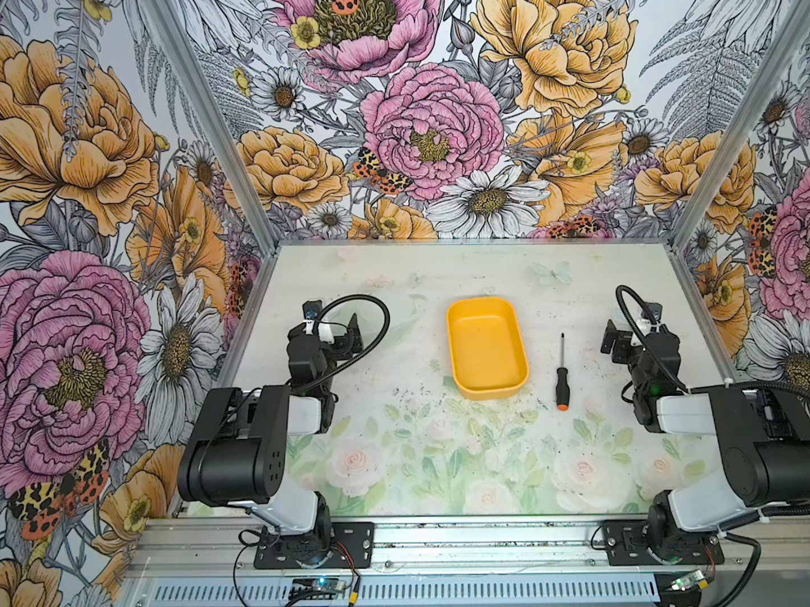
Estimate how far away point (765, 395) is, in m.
0.529
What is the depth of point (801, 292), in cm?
83.8
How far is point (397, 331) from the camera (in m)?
1.053
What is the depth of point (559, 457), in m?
0.857
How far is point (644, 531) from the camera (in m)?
0.755
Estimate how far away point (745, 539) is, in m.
0.632
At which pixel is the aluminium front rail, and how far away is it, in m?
(801, 542), 0.772 m
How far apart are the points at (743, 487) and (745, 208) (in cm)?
74.4
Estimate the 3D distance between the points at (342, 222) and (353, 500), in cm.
73.4
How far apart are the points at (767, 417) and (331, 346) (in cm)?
70.0
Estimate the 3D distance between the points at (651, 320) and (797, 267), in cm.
33.7
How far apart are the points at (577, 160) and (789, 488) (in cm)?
82.2
